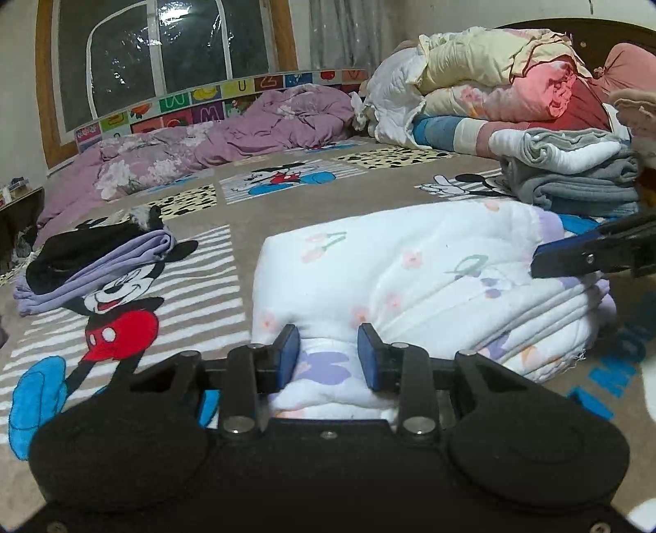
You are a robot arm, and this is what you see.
How far away from the viewer does the folded floral pajama located at (393, 279) sit, in centimetres? Format: JSON
=> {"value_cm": 15.4}
Checking: how far is pixel (191, 226) from my camera right now, in centimetres? Format: JSON
=> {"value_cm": 45.8}
How far from the folded floral pajama located at (393, 279) is pixel (191, 226), in centimetres? Format: JSON
=> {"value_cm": 40.2}
Does the camera see pixel (213, 48) from a shorter distance than pixel (421, 76)? Format: JSON
=> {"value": false}
